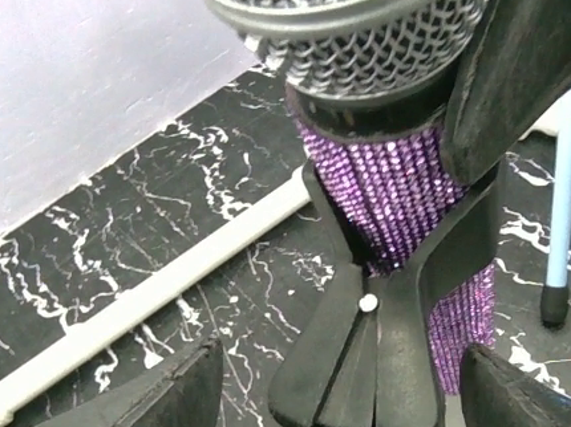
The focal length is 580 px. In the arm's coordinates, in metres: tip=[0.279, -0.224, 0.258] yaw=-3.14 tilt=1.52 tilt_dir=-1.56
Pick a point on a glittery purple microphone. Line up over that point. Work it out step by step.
Glittery purple microphone: pixel (356, 25)
Going straight down, the gripper lands at: (338, 350)
Error right in the image ~ 0.019 m
Error up in the image ~ 0.003 m
Image right, in the arm's axes = (cos(yaw), sin(yaw)) = (cos(-3.14), sin(-3.14)) = (-1.000, -0.002)
Image up, in the arm's axes = (-sin(yaw), cos(yaw)) = (0.002, -1.000)
Move = error right * image right + error up * image up = 0.019 * (-1.000, -0.002) + 0.003 * (0.002, -1.000) = (-0.019, -0.003) m
New position = tip + move = (0.279, -0.224) + (-0.019, -0.003) = (0.260, -0.227) m
Length of the move = sqrt((-0.019)**2 + (-0.003)**2) = 0.019 m
Lined up to begin with (within 0.02 m)? 0.019 < 0.02, so yes
